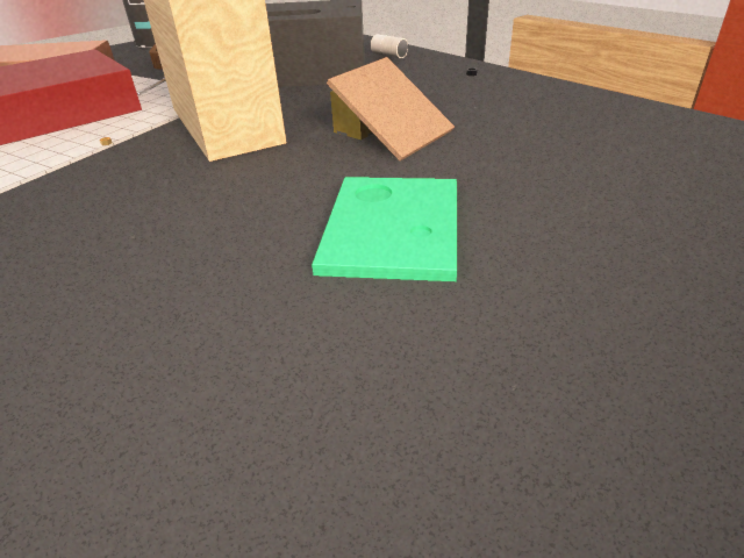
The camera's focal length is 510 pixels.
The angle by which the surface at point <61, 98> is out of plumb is 0 degrees.
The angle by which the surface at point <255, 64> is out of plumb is 0 degrees.
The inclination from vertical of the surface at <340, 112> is 0 degrees.
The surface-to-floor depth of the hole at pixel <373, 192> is 4 millimetres.
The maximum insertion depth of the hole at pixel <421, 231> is 3 millimetres.
